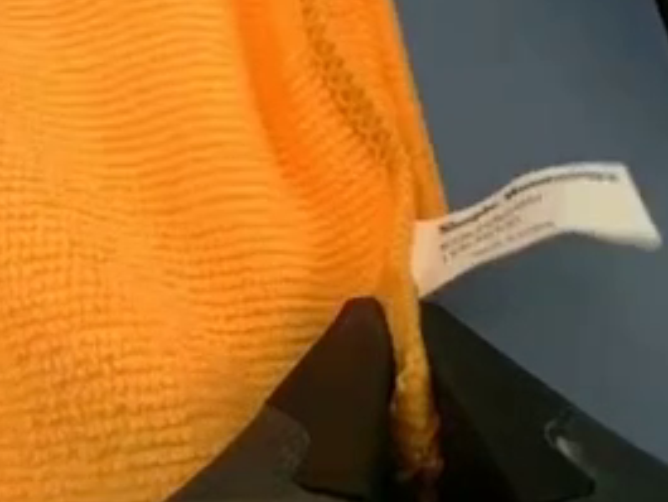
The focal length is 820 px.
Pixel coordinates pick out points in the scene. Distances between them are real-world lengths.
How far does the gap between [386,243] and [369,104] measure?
2.2 centimetres

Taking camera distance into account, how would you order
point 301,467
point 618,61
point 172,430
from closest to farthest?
point 301,467
point 172,430
point 618,61

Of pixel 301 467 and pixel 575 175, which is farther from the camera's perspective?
pixel 575 175

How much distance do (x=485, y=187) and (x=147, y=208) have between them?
0.059m

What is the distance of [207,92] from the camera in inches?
4.87

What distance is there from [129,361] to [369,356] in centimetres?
3.6

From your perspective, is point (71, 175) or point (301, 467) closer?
point (301, 467)

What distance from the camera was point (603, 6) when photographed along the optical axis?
162 mm

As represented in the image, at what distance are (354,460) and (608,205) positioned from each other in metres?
0.062

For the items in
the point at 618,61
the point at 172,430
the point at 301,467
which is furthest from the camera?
the point at 618,61

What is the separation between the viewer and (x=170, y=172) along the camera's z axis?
12.1 cm

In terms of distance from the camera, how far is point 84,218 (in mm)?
116

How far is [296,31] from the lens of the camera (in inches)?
5.01

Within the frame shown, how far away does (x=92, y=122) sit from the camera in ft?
0.406

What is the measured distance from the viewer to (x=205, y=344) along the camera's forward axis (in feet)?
0.363

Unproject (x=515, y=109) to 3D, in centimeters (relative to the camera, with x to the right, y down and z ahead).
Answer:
(3.4, -2.6, 15.1)

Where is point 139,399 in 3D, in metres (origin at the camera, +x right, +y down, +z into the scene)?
(-0.025, 0.019, 0.106)

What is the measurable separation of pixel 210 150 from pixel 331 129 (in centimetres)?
1.8

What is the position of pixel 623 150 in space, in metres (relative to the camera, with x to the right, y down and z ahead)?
(0.054, -0.019, 0.151)

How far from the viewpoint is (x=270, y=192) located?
118mm

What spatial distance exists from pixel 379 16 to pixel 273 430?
82 mm

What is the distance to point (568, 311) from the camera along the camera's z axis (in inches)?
5.44

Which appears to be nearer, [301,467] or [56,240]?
[301,467]
